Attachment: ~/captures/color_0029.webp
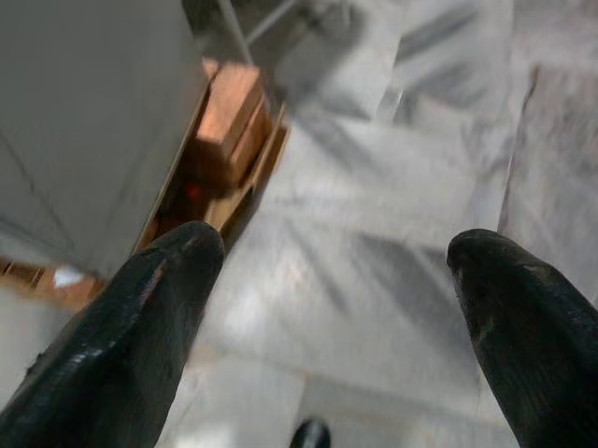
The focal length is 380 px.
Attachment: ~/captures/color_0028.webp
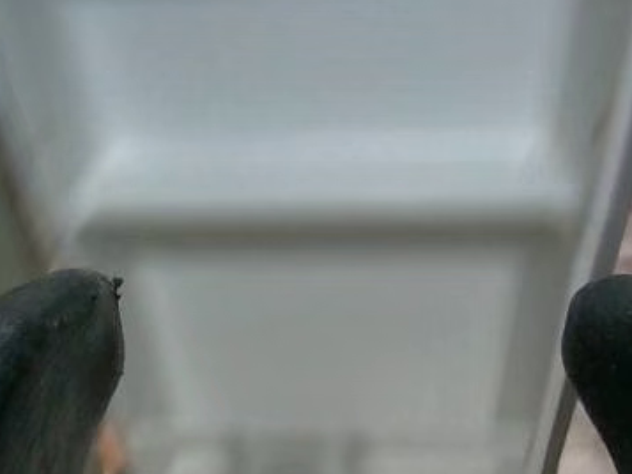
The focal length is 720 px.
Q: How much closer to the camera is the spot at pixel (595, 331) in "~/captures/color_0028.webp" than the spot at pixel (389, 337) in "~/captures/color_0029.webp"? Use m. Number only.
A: 0.649
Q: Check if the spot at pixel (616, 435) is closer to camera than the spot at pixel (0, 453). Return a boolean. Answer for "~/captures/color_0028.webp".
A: False
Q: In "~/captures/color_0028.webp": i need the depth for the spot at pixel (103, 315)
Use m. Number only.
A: 0.095
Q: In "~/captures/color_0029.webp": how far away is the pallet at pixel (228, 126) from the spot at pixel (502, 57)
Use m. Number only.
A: 0.803
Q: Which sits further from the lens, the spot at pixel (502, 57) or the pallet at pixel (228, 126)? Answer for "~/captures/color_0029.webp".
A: spot at pixel (502, 57)
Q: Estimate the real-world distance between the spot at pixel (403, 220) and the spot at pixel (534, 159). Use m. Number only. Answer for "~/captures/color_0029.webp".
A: 0.363
